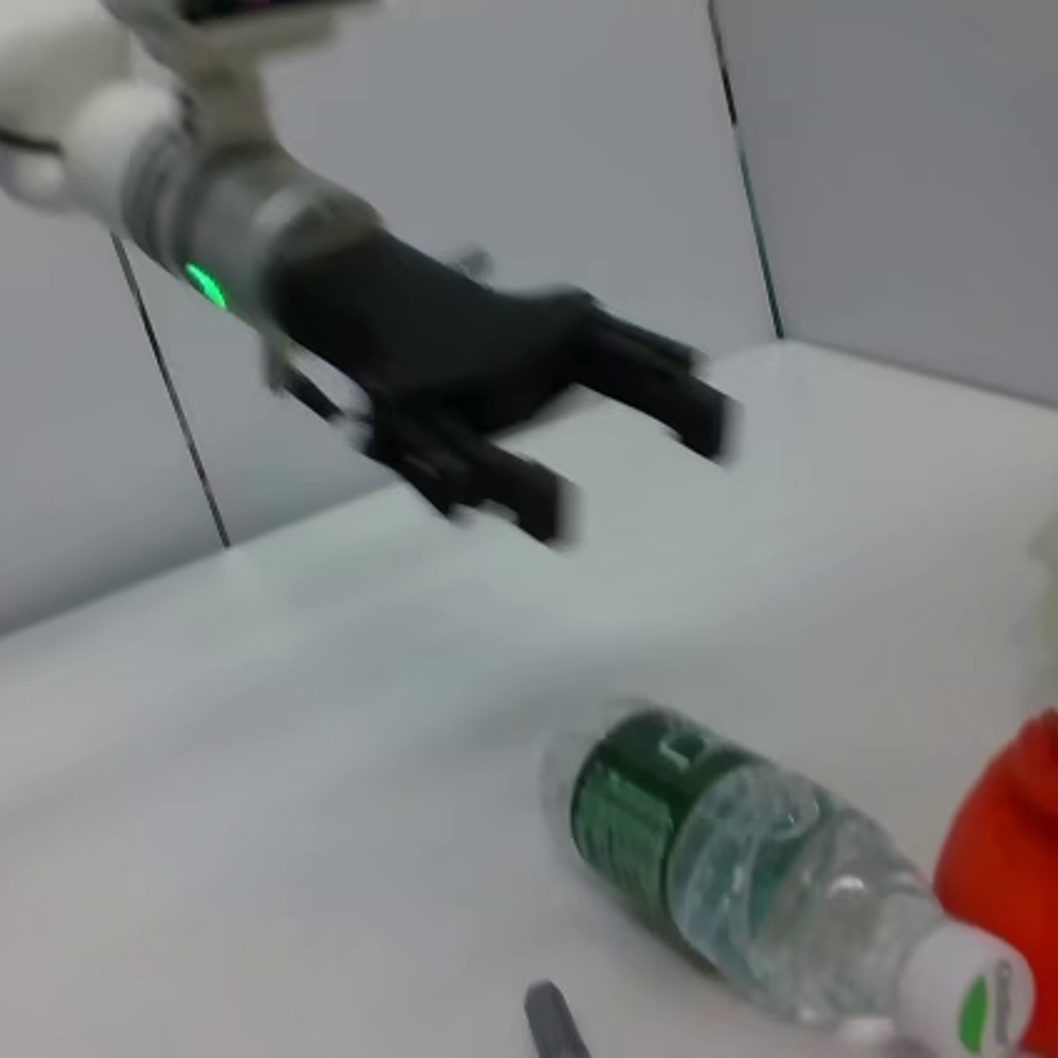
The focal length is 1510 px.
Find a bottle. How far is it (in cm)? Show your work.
Position in the image: (729, 852)
Edges: (726, 981), (844, 805)
Span in pixels = sqrt((844 - 726)**2 + (981 - 805)**2) = 212 px
True span ~ 6.3 cm
Distance from the camera = focal length * true span / span in pixels = 1510 * 6.3 / 212 = 44.9 cm
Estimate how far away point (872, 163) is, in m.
0.871
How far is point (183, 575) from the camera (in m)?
0.922
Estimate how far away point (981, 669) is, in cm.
58.3
